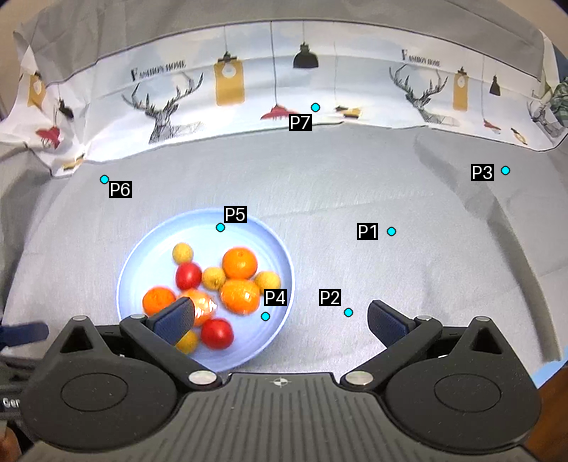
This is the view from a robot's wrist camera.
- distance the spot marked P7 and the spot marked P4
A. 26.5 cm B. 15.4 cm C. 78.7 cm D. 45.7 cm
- D
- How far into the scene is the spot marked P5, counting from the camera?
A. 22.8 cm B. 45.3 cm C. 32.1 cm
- C
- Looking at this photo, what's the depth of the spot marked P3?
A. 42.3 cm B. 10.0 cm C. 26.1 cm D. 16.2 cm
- A
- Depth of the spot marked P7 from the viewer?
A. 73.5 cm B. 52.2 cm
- B
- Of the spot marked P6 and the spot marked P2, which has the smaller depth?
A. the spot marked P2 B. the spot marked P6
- A
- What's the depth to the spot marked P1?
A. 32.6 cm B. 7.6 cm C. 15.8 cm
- A
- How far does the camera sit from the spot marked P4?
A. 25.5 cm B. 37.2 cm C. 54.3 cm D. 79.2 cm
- A
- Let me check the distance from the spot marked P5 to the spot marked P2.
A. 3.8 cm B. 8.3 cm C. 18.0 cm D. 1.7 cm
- C
